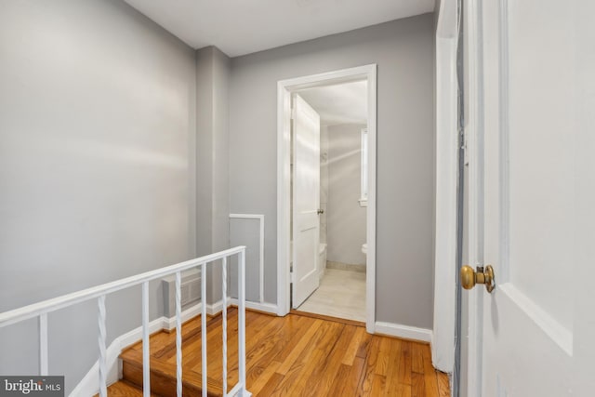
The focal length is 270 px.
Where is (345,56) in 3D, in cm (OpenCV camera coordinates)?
(39, -117, 221)

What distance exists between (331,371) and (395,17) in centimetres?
251

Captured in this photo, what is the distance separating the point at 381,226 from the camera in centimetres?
210

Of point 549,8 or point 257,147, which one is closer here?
point 549,8

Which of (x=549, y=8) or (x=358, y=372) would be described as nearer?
(x=549, y=8)

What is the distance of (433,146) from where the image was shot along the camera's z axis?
192 centimetres

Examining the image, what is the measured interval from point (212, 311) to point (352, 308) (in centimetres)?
131

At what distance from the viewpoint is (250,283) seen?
2.54 metres

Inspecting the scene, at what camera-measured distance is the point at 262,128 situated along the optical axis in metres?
2.51

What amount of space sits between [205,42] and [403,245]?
240cm

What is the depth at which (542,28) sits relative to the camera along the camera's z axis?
1.35 feet

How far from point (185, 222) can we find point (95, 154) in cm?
89

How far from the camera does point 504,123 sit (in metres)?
0.56

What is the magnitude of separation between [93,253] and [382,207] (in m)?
2.01

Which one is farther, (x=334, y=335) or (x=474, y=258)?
(x=334, y=335)

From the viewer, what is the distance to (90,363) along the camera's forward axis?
5.56ft

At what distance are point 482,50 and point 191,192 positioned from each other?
230 cm

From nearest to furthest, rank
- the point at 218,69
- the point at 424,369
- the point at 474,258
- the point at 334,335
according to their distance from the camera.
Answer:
the point at 474,258, the point at 424,369, the point at 334,335, the point at 218,69

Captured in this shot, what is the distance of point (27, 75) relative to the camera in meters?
1.43

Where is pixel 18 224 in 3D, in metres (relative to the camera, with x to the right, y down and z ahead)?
(-1.43, 0.13, 1.38)

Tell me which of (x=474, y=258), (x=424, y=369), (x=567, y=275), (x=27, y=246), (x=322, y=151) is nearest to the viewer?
(x=567, y=275)

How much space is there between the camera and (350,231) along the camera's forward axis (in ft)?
13.5

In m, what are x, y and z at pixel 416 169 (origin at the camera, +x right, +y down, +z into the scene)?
(0.88, -0.21, 1.99)
